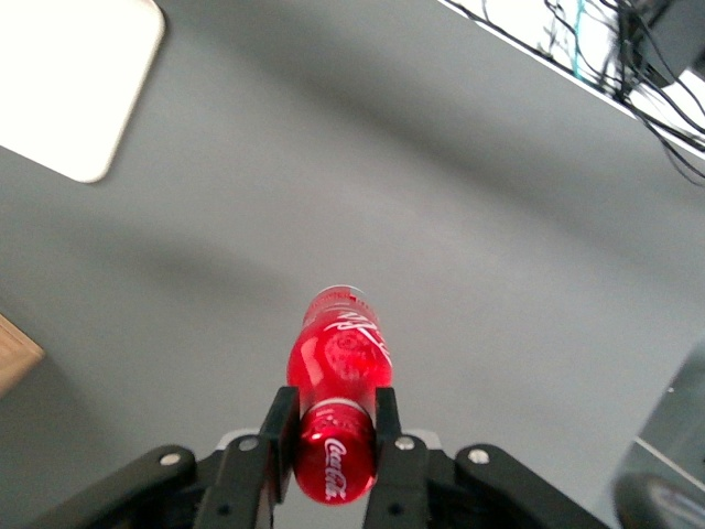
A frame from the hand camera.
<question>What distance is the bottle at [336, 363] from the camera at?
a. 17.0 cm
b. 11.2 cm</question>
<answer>a. 17.0 cm</answer>
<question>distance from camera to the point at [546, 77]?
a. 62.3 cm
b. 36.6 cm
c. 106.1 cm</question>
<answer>a. 62.3 cm</answer>
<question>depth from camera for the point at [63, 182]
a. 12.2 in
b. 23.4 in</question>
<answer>b. 23.4 in</answer>
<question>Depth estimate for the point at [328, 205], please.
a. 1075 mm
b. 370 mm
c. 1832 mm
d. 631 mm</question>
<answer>d. 631 mm</answer>
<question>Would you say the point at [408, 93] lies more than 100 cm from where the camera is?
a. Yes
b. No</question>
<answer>b. No</answer>
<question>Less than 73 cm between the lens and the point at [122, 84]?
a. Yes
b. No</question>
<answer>a. Yes</answer>
